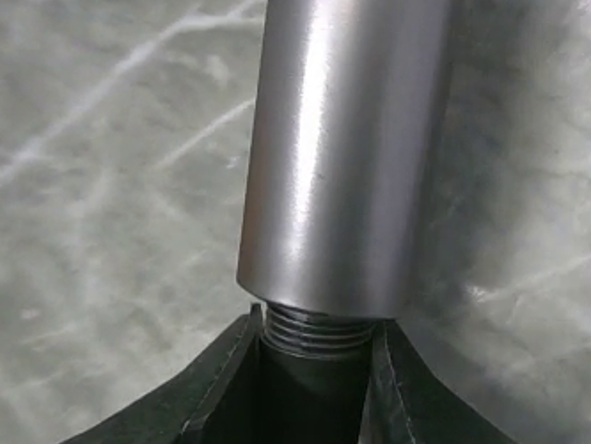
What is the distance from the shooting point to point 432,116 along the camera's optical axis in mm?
118

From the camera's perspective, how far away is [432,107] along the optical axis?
0.387 ft

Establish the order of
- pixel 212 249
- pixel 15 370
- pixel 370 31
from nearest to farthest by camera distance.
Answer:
pixel 370 31, pixel 212 249, pixel 15 370

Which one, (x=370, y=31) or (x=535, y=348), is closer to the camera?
(x=370, y=31)

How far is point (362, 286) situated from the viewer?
0.119m

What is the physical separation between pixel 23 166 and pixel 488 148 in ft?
0.472

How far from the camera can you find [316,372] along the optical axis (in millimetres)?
127

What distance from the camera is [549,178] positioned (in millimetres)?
134

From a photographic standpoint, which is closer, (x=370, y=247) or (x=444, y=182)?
(x=370, y=247)

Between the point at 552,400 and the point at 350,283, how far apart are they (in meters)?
0.051

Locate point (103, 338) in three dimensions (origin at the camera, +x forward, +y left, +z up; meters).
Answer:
(0.200, 0.054, -0.033)

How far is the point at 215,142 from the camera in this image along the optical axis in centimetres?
17.8

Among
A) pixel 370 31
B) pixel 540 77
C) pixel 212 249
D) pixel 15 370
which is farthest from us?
pixel 15 370

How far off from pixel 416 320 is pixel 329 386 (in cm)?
3.1

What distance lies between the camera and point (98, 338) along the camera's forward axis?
20.1 centimetres

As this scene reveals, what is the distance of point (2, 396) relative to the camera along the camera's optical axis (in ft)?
0.739

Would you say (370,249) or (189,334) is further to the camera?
(189,334)

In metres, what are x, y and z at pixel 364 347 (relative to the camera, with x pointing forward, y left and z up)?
(0.130, -0.013, -0.023)

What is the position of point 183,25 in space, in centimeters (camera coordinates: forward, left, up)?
(18.4, 2.9, 5.0)

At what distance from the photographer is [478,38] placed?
14.2 centimetres

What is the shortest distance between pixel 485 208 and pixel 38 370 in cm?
14.7

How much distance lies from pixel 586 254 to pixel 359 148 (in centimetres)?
5.2

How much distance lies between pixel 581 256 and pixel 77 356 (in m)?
0.144
